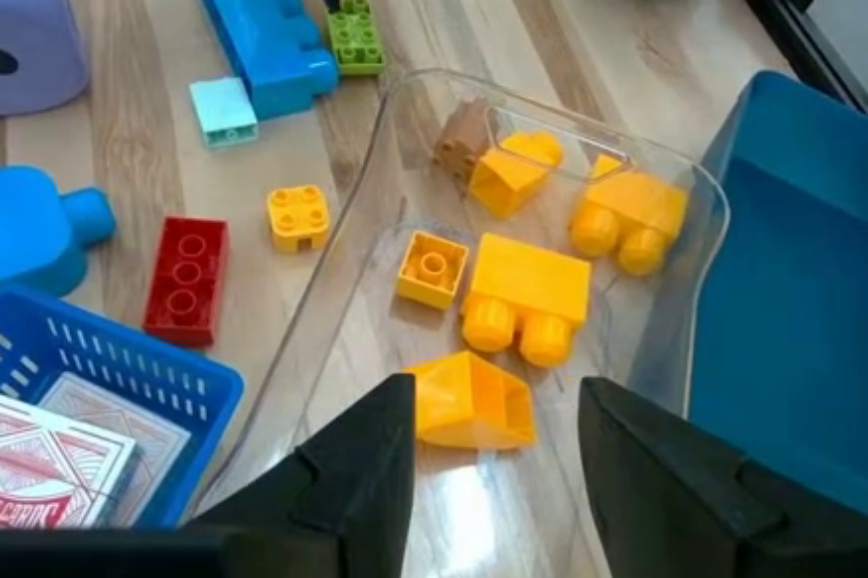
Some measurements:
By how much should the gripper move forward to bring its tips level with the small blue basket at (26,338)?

About 162 mm.

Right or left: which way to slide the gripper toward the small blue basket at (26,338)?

Left.

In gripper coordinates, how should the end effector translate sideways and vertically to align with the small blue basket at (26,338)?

Left by 193 mm; down by 62 mm.

